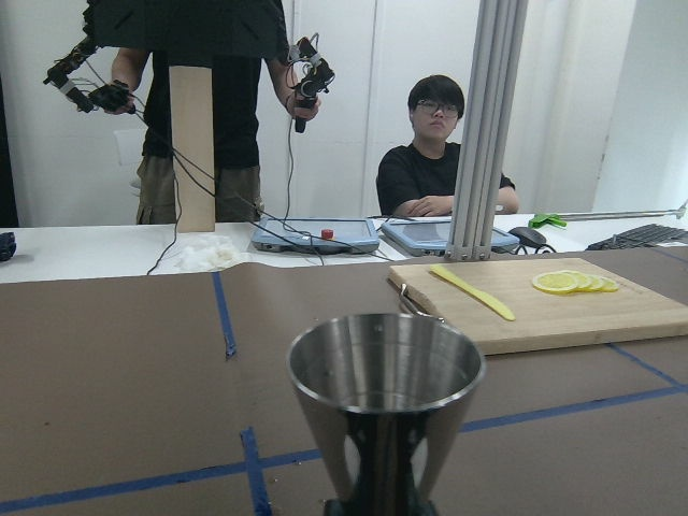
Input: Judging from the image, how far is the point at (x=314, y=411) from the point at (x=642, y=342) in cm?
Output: 51.3 cm
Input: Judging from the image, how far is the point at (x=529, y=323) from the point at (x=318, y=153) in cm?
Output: 218.5 cm
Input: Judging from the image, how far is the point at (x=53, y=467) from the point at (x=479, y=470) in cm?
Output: 29.2 cm
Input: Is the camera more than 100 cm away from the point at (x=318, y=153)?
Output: Yes
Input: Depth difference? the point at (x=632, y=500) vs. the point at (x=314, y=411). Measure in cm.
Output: 15.5 cm
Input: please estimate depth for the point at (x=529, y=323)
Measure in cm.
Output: 54.9 cm
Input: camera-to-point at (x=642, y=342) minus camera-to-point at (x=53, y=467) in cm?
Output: 22.2 cm
